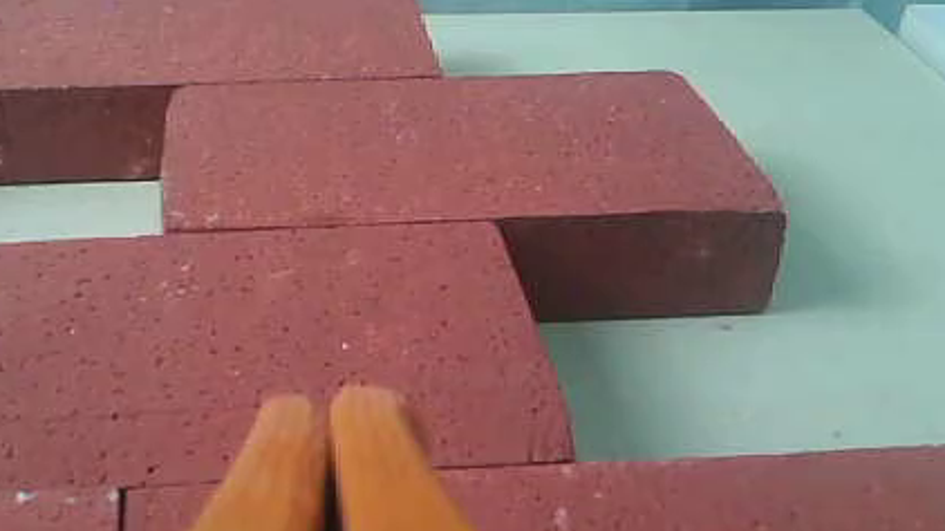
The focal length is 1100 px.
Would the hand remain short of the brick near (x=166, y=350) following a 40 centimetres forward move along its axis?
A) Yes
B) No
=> B)
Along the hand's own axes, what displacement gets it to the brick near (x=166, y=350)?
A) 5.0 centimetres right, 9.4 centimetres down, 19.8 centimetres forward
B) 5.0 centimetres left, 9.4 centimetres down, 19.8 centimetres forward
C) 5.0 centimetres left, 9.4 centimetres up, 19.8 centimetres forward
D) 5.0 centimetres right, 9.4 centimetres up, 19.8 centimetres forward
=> B)
